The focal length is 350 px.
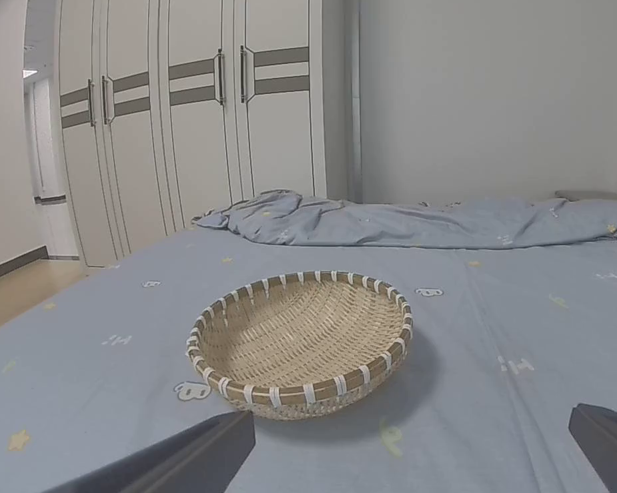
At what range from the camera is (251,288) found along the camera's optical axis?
0.526 metres

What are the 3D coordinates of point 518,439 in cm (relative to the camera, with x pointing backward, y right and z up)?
(-26.6, 19.4, -19.4)

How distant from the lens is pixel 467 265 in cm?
71.2

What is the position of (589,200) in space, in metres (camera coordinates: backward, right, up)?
(-0.926, 0.955, 0.167)

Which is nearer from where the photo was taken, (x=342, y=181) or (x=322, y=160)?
(x=322, y=160)

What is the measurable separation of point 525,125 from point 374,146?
33.22 inches

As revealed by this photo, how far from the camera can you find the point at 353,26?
5.413 ft

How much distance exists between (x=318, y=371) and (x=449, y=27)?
1846 millimetres

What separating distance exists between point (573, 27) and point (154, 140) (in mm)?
2235

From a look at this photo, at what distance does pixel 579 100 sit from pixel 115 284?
218.4 centimetres

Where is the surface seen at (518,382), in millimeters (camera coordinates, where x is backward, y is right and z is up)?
(-341, 241, -166)

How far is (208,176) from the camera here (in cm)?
160.0

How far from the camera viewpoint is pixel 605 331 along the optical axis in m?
0.387

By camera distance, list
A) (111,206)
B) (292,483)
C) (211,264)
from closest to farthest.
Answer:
(292,483)
(211,264)
(111,206)

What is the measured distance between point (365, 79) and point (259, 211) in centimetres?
107.1

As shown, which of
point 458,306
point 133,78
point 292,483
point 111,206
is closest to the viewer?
point 292,483

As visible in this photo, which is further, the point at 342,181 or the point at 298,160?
the point at 342,181

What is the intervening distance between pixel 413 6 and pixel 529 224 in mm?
1413

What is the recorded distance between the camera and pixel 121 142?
1679mm

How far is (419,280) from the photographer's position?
2.188ft

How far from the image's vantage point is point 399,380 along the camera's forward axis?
39.1 cm

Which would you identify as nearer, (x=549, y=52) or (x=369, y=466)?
(x=369, y=466)

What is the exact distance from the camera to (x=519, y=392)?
1.067 ft
